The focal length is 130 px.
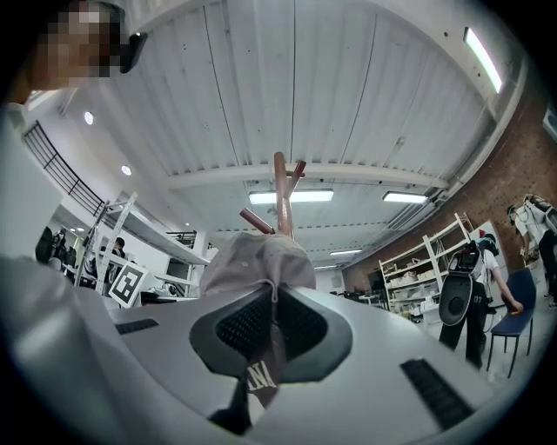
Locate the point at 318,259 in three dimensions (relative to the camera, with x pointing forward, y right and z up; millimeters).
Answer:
(5340, 1784, -1659)

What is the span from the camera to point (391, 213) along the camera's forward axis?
9.479 feet

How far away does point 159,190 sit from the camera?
1.79 metres

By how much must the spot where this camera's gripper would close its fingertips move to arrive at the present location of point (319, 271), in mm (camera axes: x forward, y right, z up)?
(5508, 1953, -2277)

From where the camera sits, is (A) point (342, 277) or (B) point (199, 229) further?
(A) point (342, 277)

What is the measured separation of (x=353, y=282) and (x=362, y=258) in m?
1.34

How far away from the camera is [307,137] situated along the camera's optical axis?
1.45 meters

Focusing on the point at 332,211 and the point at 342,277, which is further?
the point at 342,277

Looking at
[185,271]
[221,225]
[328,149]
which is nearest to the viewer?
[328,149]

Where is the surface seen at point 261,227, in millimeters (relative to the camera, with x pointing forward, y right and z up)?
(243, -29, -12)

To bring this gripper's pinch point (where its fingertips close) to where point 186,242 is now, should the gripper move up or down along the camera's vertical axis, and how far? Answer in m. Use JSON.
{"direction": "down", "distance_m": 0.955}

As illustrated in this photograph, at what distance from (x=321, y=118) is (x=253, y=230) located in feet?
9.35

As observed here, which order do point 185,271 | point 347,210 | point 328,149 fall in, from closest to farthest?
point 328,149 → point 347,210 → point 185,271

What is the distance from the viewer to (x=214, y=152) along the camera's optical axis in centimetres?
155.8

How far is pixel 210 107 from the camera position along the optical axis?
41.55 inches

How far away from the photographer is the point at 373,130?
49.69 inches

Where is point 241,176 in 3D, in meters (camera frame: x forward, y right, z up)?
(1.718, -0.488, 0.602)

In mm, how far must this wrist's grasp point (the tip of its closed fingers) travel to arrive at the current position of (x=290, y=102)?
1626

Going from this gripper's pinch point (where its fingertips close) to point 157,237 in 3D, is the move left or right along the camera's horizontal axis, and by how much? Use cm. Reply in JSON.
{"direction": "left", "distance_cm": 143.9}

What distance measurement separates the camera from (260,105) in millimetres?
1114

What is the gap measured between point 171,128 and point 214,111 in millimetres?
618

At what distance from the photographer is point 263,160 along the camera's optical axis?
172.5cm

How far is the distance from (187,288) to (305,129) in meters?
3.40

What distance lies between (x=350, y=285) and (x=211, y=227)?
20.827ft

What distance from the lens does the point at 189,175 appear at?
5.785 feet

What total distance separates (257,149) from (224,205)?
140.1 cm

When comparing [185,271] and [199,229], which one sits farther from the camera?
[185,271]
